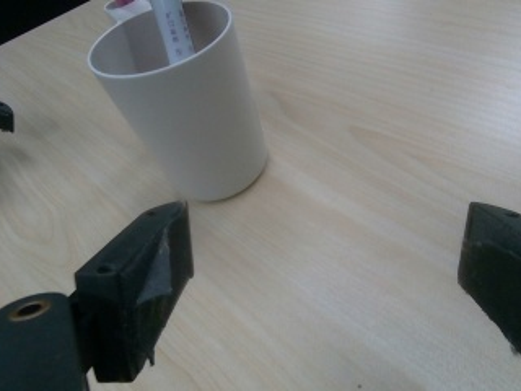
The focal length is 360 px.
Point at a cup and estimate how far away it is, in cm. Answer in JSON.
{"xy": [184, 105], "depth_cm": 17.4}
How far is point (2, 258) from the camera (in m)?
0.235
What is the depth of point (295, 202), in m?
0.221
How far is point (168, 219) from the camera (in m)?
0.085
